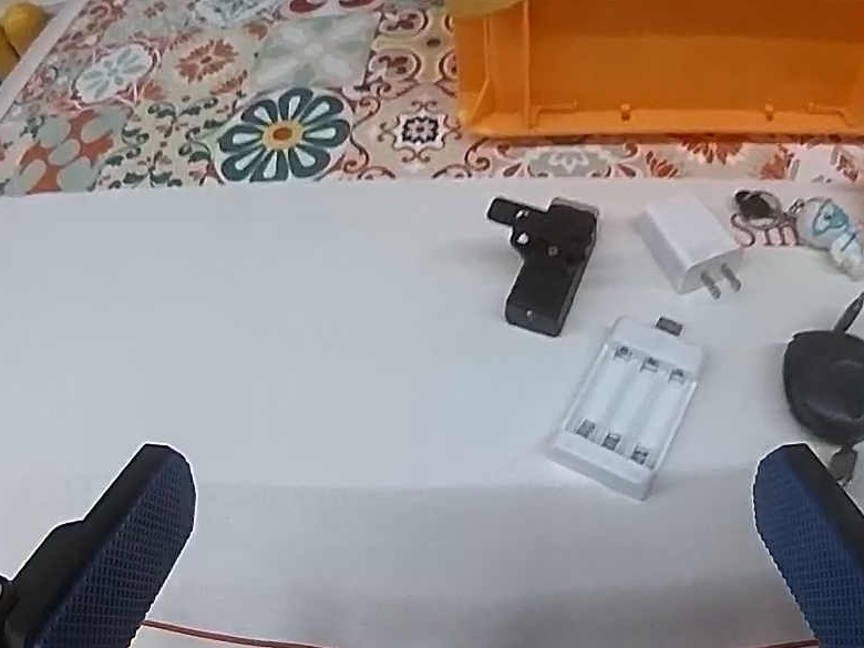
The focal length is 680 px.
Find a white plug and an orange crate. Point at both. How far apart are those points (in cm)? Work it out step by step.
White plug: at (688, 242), depth ≈ 33.0 cm
Orange crate: at (737, 37), depth ≈ 35.6 cm
Gap in the image plane ≈ 12.6 cm
Depth gap = 35.6 - 33.0 = 2.6 cm
Total distance = sqrt(gap in the image plane^2 + depth gap^2) = sqrt(12.6^2 + 2.6^2) = 12.9 cm
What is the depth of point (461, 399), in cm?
30.8
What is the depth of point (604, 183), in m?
0.388
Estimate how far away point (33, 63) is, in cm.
53.5
